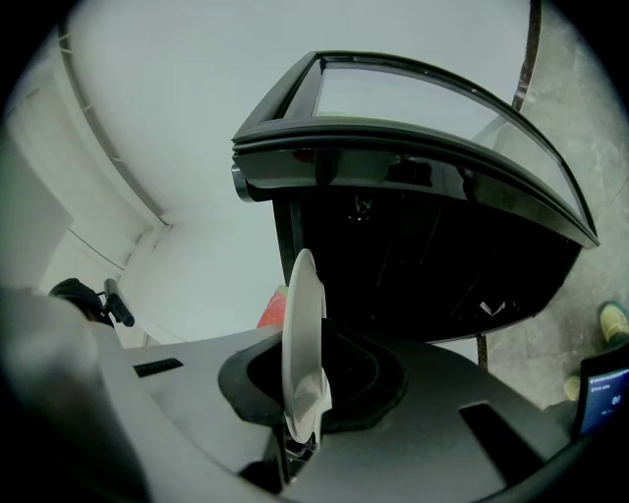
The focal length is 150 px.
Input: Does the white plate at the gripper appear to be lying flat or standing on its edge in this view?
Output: It appears to be standing on its edge.
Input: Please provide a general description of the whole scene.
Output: The wide-angle view shows a thin white item at a grey and black gripper in the foreground. Behind it is a large, glossy black structure with a framed window, set against pale walls. A grey floor, a shoe and part of a lit screen are visible towards the right.
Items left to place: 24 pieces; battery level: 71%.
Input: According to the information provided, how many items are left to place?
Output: There are 24 pieces left to place.
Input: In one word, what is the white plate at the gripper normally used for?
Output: Serving
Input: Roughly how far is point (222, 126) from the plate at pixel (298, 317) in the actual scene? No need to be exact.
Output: 929 mm.
